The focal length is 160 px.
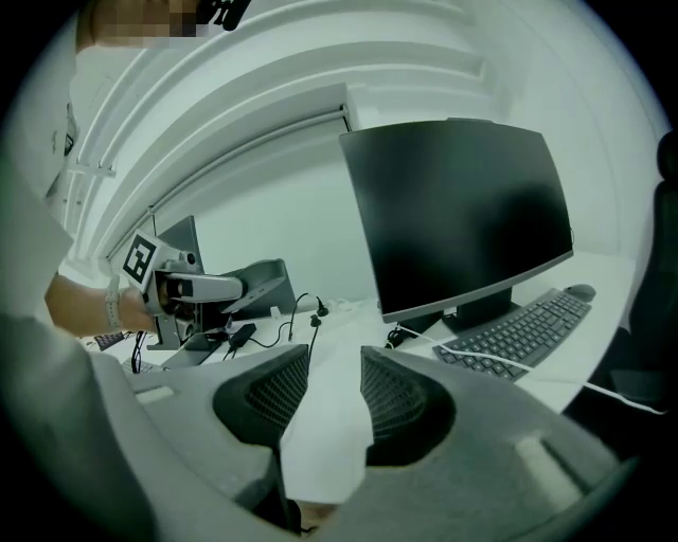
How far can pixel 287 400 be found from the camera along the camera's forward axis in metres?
0.077

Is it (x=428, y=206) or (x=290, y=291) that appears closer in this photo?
(x=428, y=206)

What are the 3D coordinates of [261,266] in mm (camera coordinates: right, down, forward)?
(-88, -2, 179)

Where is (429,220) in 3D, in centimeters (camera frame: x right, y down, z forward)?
(14.3, -7.2, 21.7)

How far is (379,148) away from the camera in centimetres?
21.5

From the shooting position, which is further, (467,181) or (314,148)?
(314,148)

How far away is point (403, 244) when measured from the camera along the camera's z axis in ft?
0.743

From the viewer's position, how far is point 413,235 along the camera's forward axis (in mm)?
223

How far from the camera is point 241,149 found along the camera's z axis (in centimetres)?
76.5

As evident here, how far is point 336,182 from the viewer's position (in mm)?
799

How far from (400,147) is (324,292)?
0.778m

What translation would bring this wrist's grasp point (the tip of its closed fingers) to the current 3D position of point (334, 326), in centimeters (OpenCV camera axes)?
(0.4, 12.9, 37.4)

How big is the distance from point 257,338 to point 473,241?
25.82 inches

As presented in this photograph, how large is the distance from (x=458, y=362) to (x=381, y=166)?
1.128 ft

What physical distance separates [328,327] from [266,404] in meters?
0.435

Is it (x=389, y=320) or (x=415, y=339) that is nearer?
(x=389, y=320)

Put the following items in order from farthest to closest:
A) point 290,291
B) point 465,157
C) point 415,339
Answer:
point 290,291
point 415,339
point 465,157

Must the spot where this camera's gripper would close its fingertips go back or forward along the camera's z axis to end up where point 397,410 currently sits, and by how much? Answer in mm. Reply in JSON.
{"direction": "back", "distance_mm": 40}

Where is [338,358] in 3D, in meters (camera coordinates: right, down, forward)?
(0.007, 0.210, 0.344)

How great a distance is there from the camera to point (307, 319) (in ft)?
1.897

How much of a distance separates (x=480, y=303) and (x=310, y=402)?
16.34 inches

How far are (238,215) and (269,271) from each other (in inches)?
35.45

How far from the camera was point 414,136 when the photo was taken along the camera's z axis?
20.4 cm

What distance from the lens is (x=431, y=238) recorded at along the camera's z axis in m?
0.219

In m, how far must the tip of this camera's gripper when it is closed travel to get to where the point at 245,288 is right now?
0.121

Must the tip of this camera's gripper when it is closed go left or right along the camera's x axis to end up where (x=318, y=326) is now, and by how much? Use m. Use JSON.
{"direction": "left", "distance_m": 0.046}

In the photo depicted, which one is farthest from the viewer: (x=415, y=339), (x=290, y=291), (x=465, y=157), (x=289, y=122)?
(x=289, y=122)
